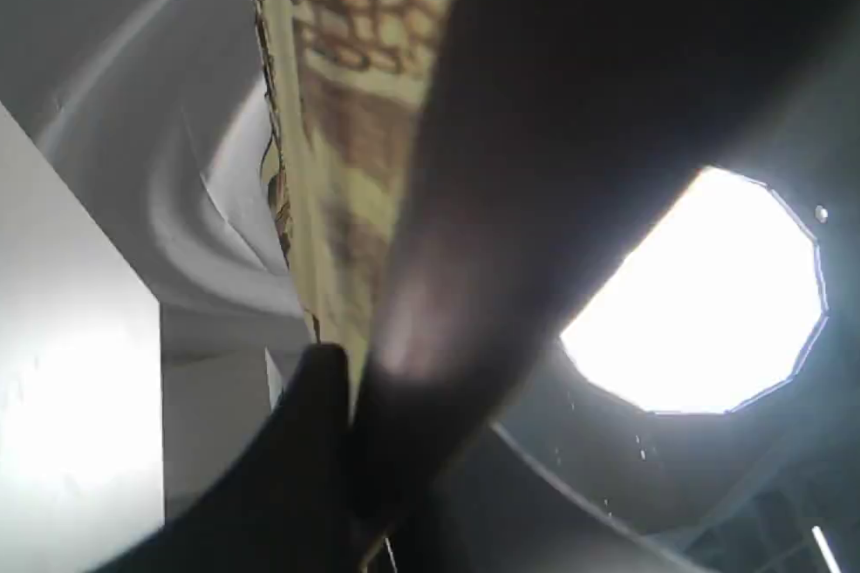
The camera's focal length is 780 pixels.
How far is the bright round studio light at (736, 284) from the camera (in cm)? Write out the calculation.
Actual size ≈ 95.4 cm
Endpoints: (633, 403), (795, 218)
Size in the image = √((795 − 633)² + (403 − 218)²) = 246 px
Distance from the camera = focal length × actual size ÷ size in the image = 780 × 95.4 ÷ 246 = 302.5 cm
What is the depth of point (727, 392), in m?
2.78
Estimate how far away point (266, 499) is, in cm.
7.4
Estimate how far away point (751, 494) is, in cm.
492.9
